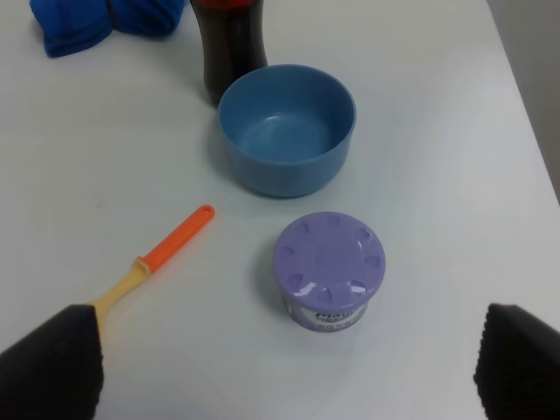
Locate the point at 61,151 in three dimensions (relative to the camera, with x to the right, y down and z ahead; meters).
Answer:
(-0.199, -0.053, 0.486)

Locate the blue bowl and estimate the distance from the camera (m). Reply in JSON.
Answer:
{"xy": [286, 129], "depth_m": 0.493}

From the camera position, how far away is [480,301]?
15.87 inches

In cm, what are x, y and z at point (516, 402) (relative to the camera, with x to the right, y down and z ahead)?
(4.6, 3.8, 10.6)

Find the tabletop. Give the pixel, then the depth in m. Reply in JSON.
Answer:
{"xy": [455, 131], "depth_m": 0.505}

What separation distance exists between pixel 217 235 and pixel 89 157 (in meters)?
0.146

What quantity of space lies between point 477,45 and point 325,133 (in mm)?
224

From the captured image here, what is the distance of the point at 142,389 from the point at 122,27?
15.18 inches

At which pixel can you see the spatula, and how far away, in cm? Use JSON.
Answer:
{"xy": [150, 257], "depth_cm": 41.0}

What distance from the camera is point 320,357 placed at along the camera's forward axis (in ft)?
1.234

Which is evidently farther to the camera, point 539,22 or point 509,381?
point 539,22

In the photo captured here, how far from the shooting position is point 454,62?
563 mm

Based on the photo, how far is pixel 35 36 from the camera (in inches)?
22.94

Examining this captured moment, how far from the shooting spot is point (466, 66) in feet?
1.835

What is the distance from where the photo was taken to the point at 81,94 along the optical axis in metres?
0.530

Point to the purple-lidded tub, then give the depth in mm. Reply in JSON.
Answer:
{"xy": [328, 270], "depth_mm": 352}

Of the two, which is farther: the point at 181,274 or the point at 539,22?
the point at 539,22

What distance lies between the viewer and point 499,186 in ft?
1.532

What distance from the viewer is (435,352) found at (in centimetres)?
37.9

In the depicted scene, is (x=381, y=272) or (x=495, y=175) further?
(x=495, y=175)

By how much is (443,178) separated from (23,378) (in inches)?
16.95
